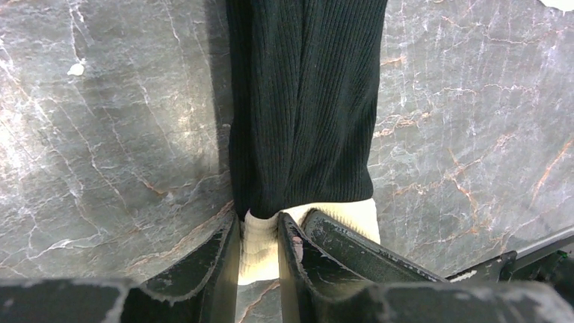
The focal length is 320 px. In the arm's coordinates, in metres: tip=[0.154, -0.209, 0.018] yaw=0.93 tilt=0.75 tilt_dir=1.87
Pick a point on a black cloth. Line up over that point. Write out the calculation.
Black cloth: at (304, 41)
Where the gripper would land: (257, 220)
Offset right in the picture ≈ 0.022 m
Offset up in the picture ≈ 0.078 m
Picture right, in the arm's axes = (cos(yaw), sin(yaw)) = (cos(0.93), sin(0.93)) = (0.598, 0.802)
Picture up, in the arm's axes = (-sin(yaw), cos(yaw)) = (-0.802, 0.598)
Move = offset right × picture right + offset up × picture up = 0.022 × (0.598, 0.802) + 0.078 × (-0.802, 0.598) = (-0.049, 0.064) m
New position = tip + move = (0.154, -0.209) + (-0.049, 0.064) = (0.105, -0.145) m
Length of the move = √((-0.049)² + 0.064²) = 0.081 m
Lined up before the move (within 0.02 m)? 0.081 ≥ 0.02, so no
